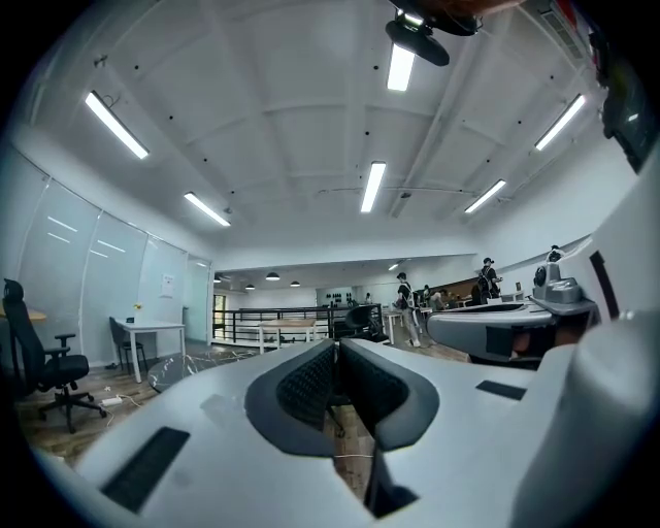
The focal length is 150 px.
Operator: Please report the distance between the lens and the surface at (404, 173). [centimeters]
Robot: 287.3 centimeters
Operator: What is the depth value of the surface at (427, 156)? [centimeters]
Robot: 227.6 centimeters
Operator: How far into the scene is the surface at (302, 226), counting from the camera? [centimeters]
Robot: 414.3 centimeters
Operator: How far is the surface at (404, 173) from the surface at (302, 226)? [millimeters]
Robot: 2824 millimeters
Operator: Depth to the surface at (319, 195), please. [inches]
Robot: 142.7 inches
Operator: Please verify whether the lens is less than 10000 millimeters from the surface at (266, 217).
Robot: Yes
